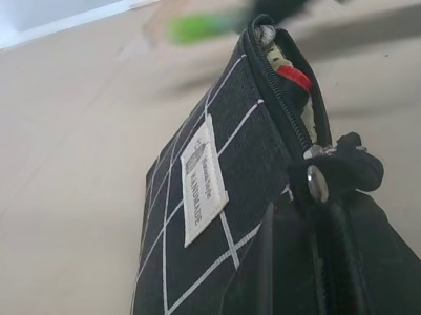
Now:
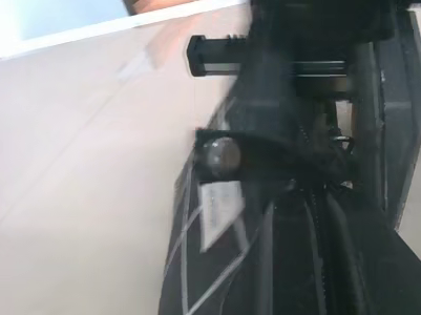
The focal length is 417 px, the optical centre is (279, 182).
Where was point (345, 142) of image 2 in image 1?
moved
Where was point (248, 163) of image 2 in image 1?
moved
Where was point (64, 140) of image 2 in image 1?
[65, 126]
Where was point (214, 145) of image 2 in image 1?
moved
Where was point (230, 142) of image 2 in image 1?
moved
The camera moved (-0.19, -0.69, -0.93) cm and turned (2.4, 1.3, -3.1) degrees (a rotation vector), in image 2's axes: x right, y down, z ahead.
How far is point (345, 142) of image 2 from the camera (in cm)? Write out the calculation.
Same point in image 1: it moved, so can't triangulate
Depth: about 10.8 cm
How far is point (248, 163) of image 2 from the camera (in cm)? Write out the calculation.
Same point in image 1: it moved, so can't triangulate
Depth: about 9.0 cm
